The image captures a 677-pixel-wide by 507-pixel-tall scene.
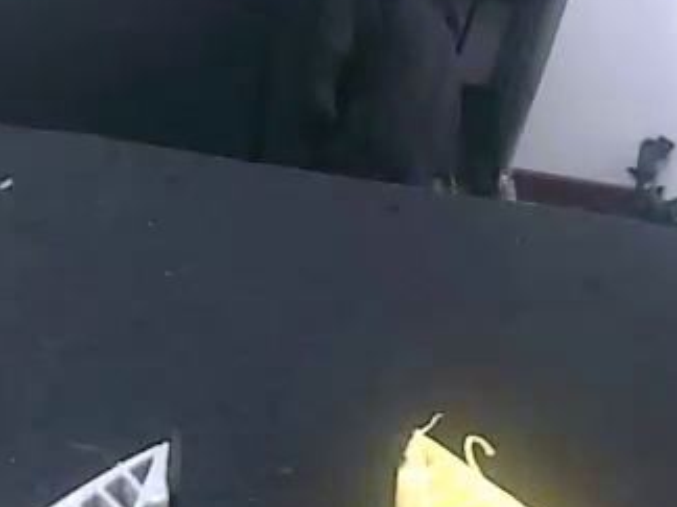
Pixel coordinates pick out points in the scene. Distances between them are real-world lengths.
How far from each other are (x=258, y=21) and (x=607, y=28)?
114.0 cm

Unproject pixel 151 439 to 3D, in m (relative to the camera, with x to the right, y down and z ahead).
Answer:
(-0.066, 0.066, 0.331)

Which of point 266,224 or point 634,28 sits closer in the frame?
point 266,224

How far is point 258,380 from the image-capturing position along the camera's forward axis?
364mm

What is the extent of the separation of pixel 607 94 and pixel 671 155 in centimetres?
15.1

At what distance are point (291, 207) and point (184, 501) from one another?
189 mm

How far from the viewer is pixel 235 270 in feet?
1.37

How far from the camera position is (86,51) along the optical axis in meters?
0.65

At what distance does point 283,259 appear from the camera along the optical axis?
0.43m

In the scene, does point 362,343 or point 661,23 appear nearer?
point 362,343

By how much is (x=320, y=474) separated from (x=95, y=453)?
79mm

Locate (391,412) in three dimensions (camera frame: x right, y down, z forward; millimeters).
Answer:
(21, 61, 366)

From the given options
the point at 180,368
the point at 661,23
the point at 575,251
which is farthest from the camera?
the point at 661,23

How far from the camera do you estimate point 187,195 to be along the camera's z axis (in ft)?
1.50

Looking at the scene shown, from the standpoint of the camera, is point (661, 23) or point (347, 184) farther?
point (661, 23)

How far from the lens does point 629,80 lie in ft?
5.48

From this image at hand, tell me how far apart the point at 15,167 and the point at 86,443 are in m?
0.18

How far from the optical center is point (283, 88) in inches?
26.82

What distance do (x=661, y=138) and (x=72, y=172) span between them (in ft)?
4.60

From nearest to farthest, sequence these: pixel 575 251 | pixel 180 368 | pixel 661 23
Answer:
1. pixel 180 368
2. pixel 575 251
3. pixel 661 23

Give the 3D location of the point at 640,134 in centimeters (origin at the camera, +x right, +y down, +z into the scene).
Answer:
(52.2, -20.6, 170.0)

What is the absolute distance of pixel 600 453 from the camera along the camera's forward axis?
1.212 ft

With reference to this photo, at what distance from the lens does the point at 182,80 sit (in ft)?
2.21
